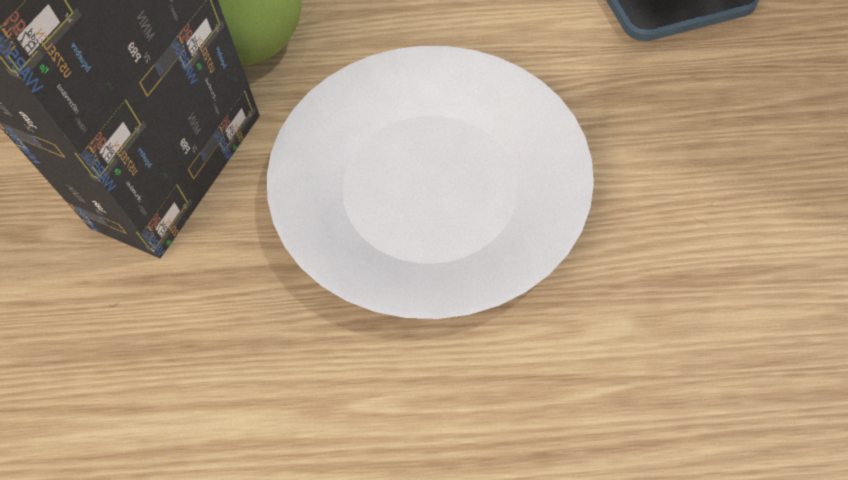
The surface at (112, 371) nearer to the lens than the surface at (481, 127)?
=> Yes
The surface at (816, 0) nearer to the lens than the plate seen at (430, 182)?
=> No
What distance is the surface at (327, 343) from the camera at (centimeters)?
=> 30.9
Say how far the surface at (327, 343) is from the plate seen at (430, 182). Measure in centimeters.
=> 9.0
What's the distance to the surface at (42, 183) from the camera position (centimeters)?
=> 35.3
